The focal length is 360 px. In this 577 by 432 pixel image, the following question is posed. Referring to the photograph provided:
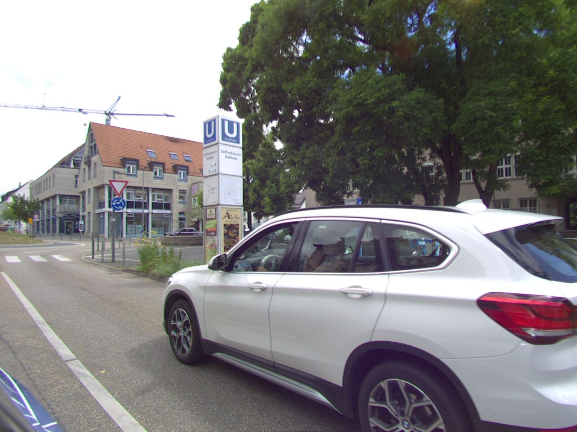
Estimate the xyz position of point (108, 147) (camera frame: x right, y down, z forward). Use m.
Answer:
(-25.68, -9.54, 52.70)

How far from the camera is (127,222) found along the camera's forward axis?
169 ft

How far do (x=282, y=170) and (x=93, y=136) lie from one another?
4682cm

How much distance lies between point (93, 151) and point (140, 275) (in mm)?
49874

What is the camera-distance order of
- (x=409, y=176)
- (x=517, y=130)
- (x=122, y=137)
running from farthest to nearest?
(x=122, y=137) → (x=409, y=176) → (x=517, y=130)

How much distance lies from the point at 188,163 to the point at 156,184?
7811mm

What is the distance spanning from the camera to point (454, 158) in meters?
17.3

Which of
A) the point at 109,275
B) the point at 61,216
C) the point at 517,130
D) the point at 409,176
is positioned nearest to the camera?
the point at 517,130

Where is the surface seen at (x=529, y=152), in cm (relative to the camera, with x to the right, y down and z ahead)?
(745, -192, 1076)

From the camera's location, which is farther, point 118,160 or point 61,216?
point 61,216

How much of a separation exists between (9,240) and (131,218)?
31.7m

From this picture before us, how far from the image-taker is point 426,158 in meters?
17.6

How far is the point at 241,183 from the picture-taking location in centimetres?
942

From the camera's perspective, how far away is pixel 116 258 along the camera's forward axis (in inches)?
756

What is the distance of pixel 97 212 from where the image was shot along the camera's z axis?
52059 mm

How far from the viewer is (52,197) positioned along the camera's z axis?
6241cm

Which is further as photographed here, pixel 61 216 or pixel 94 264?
pixel 61 216

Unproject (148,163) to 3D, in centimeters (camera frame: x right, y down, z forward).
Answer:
(-2080, -763, 5474)

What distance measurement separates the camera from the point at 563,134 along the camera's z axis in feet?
32.9

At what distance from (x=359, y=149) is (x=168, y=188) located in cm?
4744

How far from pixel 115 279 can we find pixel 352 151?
8467 mm

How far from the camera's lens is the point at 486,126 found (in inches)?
408

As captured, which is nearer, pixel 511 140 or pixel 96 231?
pixel 511 140
